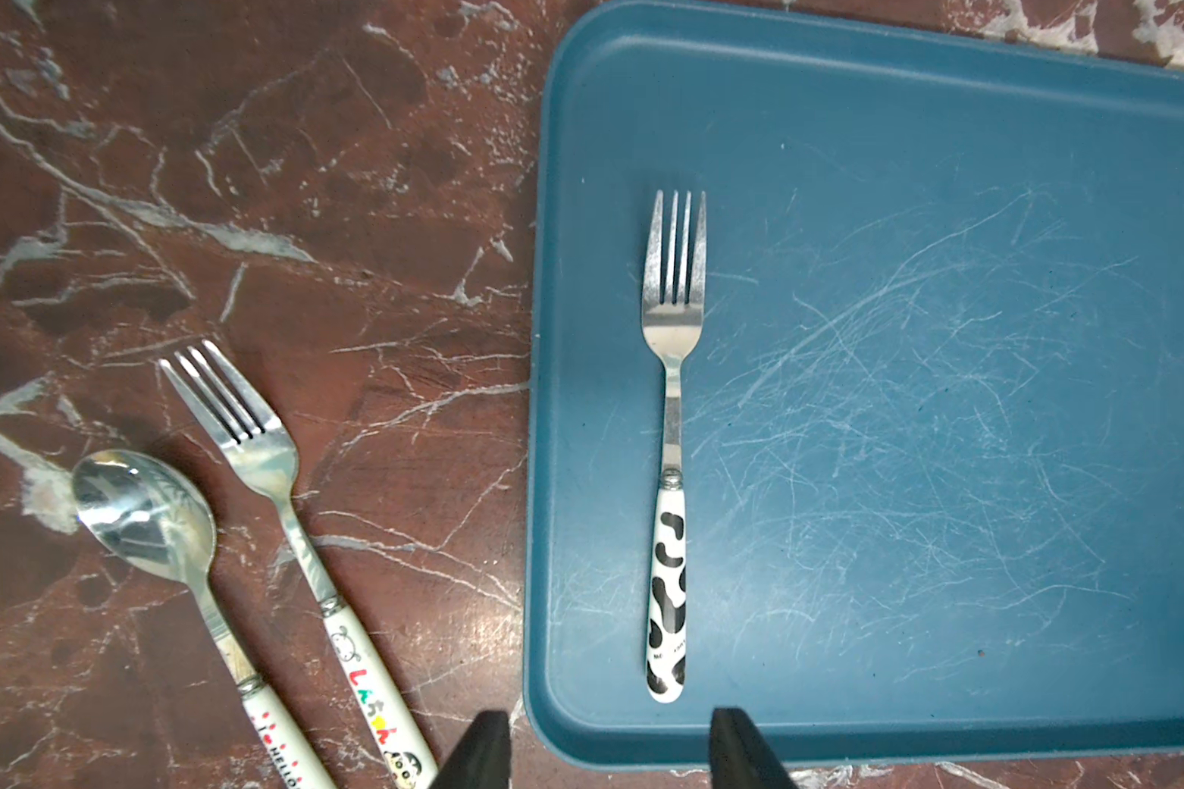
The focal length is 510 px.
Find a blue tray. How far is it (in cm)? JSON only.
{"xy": [983, 383], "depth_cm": 21.1}
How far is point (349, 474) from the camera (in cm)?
19.4
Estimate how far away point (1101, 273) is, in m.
0.212
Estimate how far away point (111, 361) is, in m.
0.180
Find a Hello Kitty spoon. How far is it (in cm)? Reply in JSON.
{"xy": [141, 515], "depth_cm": 17.1}
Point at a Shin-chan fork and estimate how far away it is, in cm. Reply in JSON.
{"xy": [252, 444], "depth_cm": 18.6}
